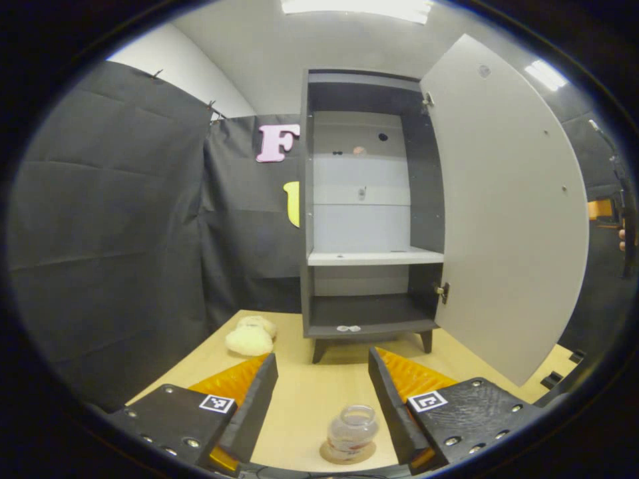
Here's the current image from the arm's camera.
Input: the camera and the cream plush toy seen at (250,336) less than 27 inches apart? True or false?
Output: true
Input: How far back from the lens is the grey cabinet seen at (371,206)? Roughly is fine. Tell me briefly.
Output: Close to 30 inches.
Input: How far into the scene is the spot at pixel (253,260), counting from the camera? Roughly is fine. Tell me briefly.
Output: 45 inches from the camera.
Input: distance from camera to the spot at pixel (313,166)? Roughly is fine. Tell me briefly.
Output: 28 inches, roughly.
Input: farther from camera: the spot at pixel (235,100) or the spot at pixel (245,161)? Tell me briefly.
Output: The spot at pixel (235,100) is the more distant one.
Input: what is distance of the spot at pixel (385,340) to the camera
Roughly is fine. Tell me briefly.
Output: Looks like 25 inches.
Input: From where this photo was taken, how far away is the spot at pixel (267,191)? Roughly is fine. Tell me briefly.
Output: That's 47 inches.
